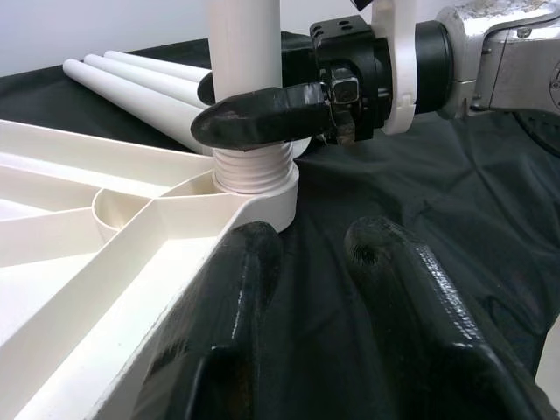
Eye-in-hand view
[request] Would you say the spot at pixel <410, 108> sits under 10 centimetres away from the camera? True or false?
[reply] False
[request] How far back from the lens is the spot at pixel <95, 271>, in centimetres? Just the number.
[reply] 15.3
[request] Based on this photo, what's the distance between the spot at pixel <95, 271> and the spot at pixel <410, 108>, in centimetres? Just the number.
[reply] 16.6
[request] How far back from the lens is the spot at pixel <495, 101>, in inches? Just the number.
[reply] 7.1
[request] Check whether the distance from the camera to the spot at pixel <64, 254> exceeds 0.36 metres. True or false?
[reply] False
